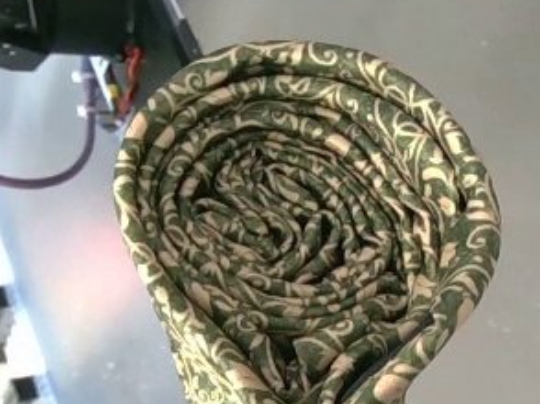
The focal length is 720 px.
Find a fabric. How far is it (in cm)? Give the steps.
Pixel: (311, 219)
Opposite edges: (156, 307), (487, 176)
Apparent size = sqrt((487 - 156)^2 + (307 - 176)^2) = 356 px
Physical size ≈ 6.0 cm
Depth = focal length * physical size / apparent size = 720 * 6.0 / 356 = 12.1 cm
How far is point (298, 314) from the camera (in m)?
0.121
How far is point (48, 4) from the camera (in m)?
0.441
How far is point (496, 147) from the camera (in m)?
0.301
